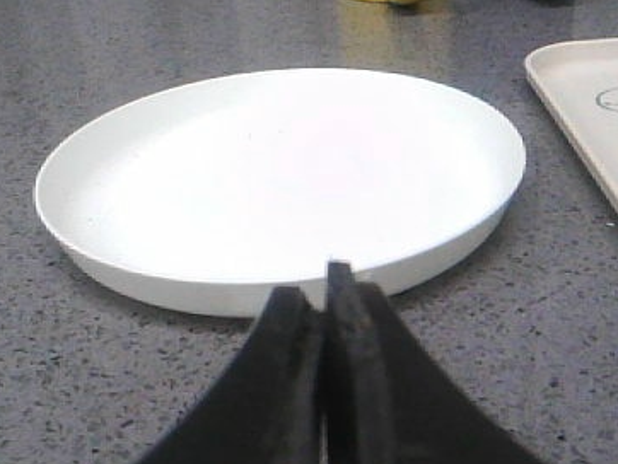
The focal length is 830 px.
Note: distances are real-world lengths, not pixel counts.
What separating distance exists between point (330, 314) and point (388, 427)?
0.118ft

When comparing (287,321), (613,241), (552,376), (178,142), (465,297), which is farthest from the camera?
(178,142)

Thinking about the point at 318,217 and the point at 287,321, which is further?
the point at 318,217

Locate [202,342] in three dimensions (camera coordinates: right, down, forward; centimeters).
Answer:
(-3.2, 3.3, 25.6)

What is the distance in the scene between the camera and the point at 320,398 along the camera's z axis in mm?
109

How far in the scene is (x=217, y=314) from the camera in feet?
0.865

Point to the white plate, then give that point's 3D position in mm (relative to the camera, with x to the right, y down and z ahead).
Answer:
[287, 179], at (-9, -21, 344)

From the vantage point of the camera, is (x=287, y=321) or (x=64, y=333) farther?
(x=64, y=333)

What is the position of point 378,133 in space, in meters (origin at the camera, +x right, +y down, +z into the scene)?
(0.031, -0.044, 0.374)

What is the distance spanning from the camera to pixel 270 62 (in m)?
0.483

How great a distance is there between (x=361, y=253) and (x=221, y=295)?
0.190 feet

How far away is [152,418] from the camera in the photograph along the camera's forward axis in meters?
0.228

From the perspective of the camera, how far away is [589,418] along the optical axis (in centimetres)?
21.5

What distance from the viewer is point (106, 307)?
0.904ft

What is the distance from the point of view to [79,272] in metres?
0.295

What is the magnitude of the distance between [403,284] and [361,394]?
0.569 ft

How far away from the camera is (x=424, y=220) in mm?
304

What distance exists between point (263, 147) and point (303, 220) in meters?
0.072
